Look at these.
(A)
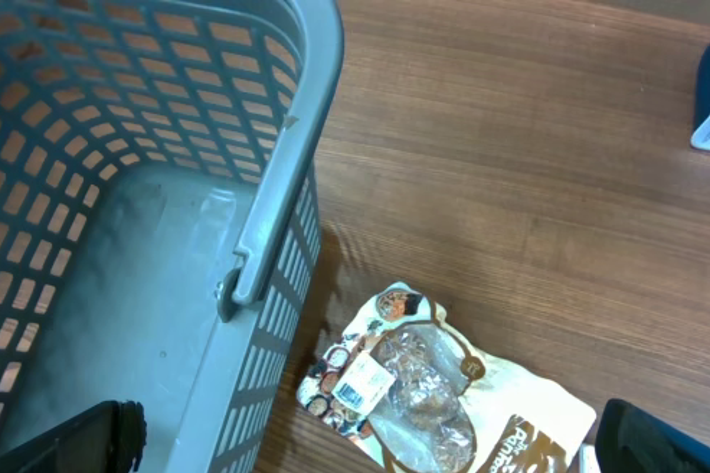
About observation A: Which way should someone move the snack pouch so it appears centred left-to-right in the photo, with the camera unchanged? left
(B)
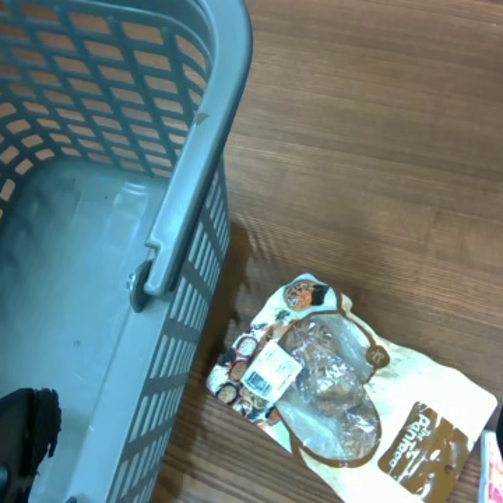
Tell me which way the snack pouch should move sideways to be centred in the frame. left
